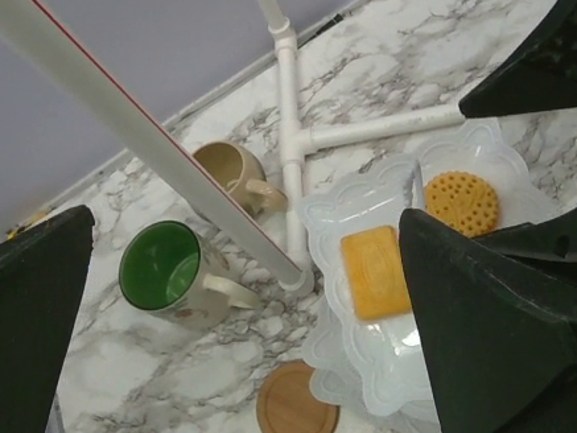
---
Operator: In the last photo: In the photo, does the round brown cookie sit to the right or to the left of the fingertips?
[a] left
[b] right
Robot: [b]
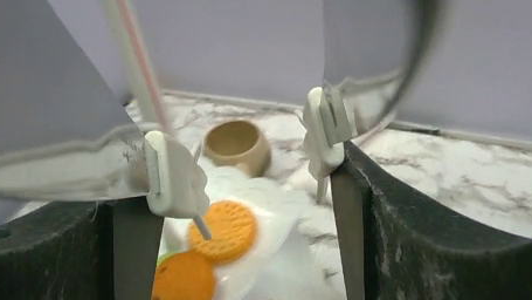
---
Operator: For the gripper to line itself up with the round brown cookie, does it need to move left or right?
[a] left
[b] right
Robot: [a]
